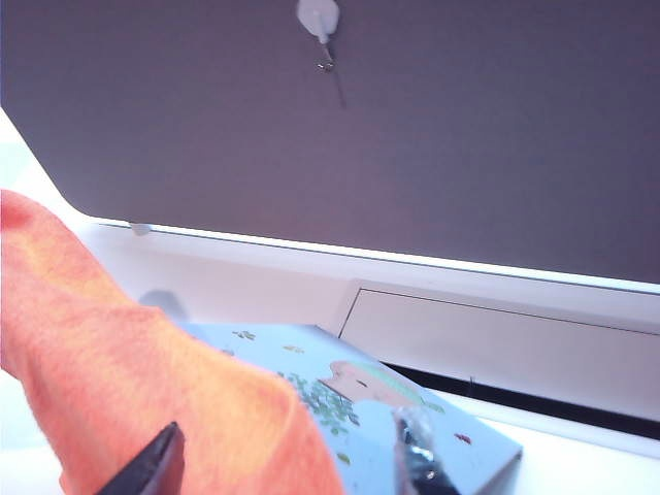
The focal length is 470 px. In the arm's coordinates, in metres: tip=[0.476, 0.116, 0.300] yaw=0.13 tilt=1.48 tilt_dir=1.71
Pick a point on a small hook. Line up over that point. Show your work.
Small hook: at (318, 21)
Spot straight below the gripper: below the picture
Error right in the picture ~ -0.007 m
Error up in the picture ~ 0.309 m
Picture right, in the arm's axes = (cos(yaw), sin(yaw)) = (cos(0.13), sin(0.13)) = (0.992, 0.130)
Picture up, in the arm's axes = (-sin(yaw), cos(yaw)) = (-0.130, 0.992)
Move = error right * picture right + error up * picture up = -0.007 * (0.992, 0.130) + 0.309 * (-0.130, 0.992) = (-0.047, 0.306) m
Goal = tip + move = (0.476, 0.116) + (-0.047, 0.306) = (0.429, 0.422) m
Length of the move = sqrt((-0.047)**2 + 0.306**2) = 0.310 m
Lined up before the move (within 0.02 m)? 0.310 >= 0.02, so no
